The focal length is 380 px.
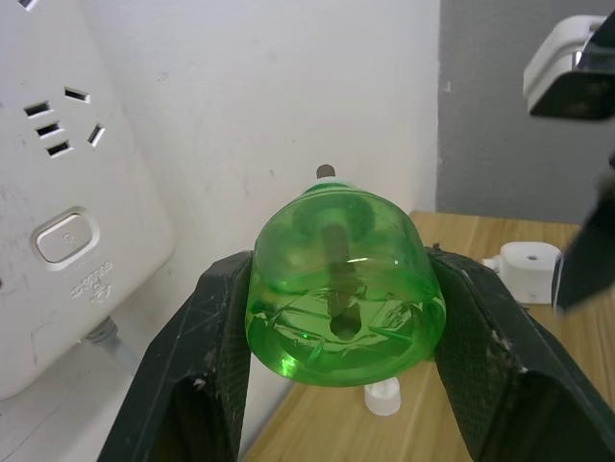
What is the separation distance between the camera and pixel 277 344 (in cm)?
7.7

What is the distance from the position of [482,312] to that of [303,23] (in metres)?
0.280

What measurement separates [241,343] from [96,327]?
0.082 metres

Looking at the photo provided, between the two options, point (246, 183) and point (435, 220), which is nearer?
point (246, 183)

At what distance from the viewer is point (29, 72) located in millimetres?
107

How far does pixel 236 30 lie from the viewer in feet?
0.755

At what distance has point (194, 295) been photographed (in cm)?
7.5

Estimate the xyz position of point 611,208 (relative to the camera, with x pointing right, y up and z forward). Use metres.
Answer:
(0.125, 0.008, 0.153)

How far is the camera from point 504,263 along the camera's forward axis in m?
0.375

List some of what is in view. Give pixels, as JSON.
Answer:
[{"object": "heater", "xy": [528, 270]}]

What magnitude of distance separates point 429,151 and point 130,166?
587 millimetres

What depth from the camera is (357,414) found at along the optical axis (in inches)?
11.70

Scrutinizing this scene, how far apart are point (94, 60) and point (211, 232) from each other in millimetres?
125

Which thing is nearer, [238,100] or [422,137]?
[238,100]

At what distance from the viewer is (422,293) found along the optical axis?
7.3 centimetres

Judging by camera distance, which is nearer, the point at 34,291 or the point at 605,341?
the point at 34,291

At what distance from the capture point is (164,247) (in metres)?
0.155

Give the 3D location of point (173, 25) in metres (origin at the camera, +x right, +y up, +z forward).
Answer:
(-0.065, 0.101, 0.190)
